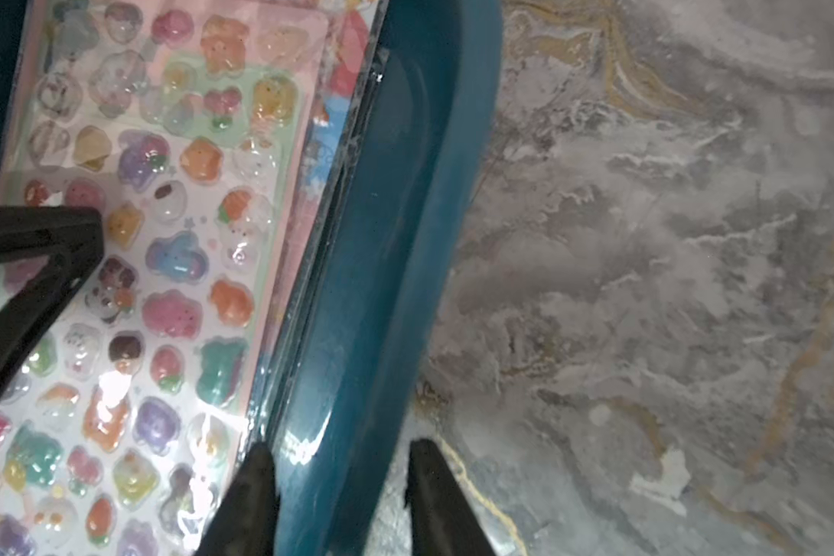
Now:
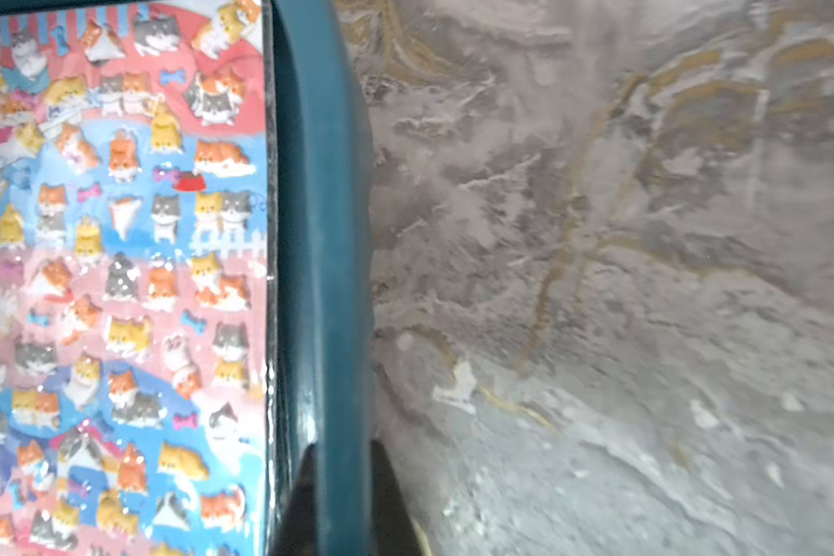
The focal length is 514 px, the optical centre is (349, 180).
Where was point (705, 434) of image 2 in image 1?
out of view
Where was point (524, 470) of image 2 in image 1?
out of view
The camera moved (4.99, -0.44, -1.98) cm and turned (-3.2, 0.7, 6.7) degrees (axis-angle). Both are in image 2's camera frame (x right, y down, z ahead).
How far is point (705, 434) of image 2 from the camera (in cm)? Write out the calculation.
Same point in image 1: out of view, so can't triangulate
Depth by eye ≈ 13.1 cm
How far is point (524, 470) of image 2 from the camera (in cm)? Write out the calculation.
Same point in image 1: out of view, so can't triangulate
Depth by eye ≈ 14.2 cm
